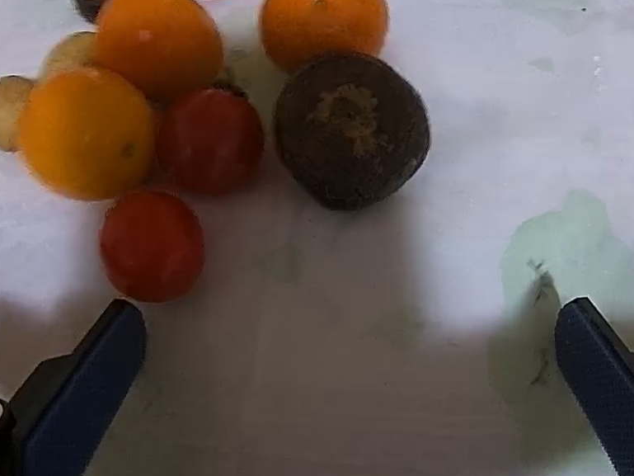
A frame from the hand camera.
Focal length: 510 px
Which is more compact in actual size, the small round brown fruit @ (x=348, y=123) or the small red fruit @ (x=151, y=238)? The small red fruit
Is the small round brown fruit @ (x=348, y=123) found to the left or right of the small red fruit @ (x=151, y=238) in this wrist-cam image? Right
The small round brown fruit @ (x=348, y=123) stays where it is. Does the small red fruit @ (x=151, y=238) need to move up or down in the image to get there? Up
